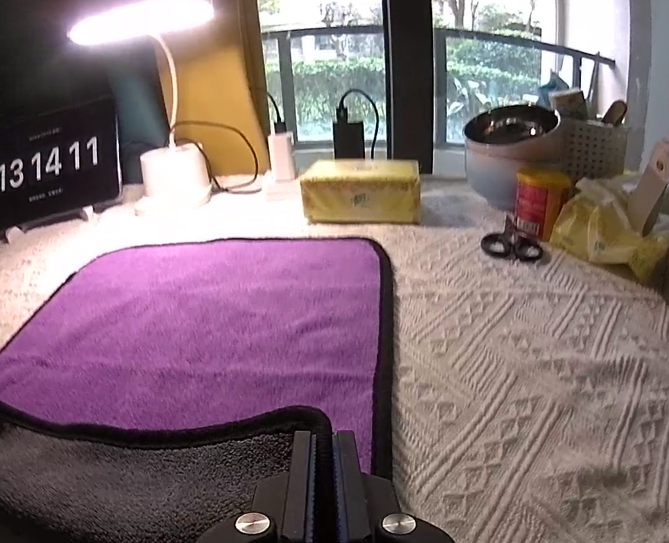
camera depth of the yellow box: 41.2 centimetres
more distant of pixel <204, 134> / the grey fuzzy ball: no grey fuzzy ball in this image
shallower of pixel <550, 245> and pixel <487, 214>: pixel <550, 245>
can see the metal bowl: YES
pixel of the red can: <539, 202>
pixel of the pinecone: not in the image
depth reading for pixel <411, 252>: 36.1 centimetres
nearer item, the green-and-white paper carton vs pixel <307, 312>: not visible
